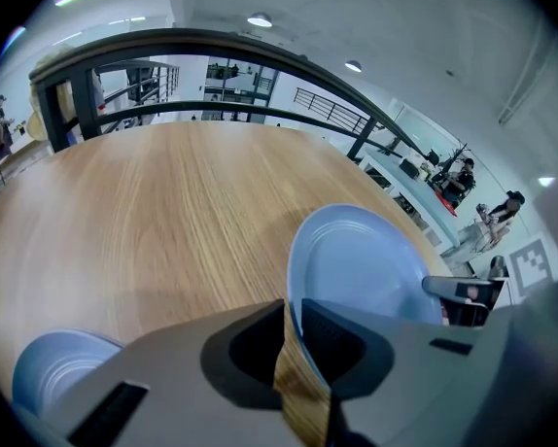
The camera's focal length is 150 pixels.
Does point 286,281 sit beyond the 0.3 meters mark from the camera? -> Nope
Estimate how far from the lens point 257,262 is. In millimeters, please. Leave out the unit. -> 148
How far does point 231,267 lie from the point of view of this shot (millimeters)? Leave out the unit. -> 138
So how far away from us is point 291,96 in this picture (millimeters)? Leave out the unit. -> 5175
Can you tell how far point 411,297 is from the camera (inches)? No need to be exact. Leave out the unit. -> 6
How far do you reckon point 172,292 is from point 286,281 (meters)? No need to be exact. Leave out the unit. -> 0.11
